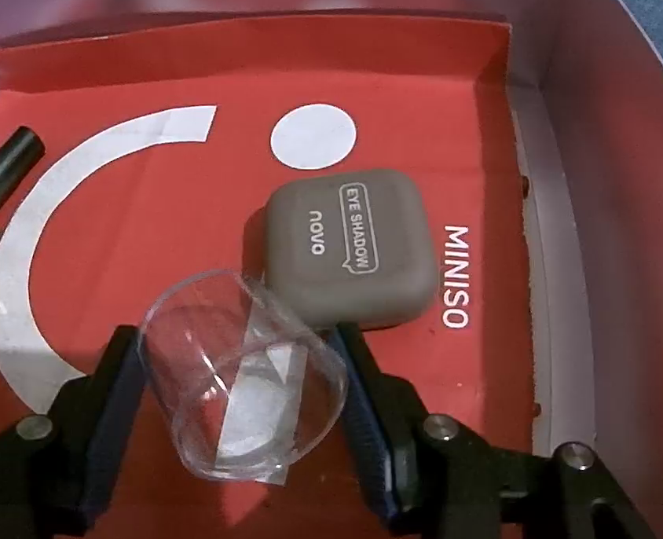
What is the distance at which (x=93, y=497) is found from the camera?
0.066 m

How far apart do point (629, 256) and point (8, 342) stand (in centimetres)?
19.7

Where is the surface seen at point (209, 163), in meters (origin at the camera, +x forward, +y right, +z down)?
(0.176, -0.046, -0.040)

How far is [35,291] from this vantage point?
0.149 meters

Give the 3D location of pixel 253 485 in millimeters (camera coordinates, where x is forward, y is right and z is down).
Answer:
(117, -18, 57)

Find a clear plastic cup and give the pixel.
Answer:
(246, 377)

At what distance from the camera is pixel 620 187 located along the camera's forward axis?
122 mm

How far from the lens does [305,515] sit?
11.3 centimetres

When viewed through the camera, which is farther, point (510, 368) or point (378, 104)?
point (378, 104)

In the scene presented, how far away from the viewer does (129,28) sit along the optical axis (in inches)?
7.08

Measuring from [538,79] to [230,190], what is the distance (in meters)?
0.131

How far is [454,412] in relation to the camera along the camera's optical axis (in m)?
0.125

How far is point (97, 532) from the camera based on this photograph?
108mm

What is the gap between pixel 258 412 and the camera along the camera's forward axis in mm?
122

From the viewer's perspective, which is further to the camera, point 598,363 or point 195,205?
point 195,205

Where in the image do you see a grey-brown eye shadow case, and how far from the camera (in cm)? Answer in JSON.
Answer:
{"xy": [352, 255], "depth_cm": 13.1}

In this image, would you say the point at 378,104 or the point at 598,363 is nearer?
the point at 598,363

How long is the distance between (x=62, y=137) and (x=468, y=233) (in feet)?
0.575

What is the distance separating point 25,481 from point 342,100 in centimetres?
16.9
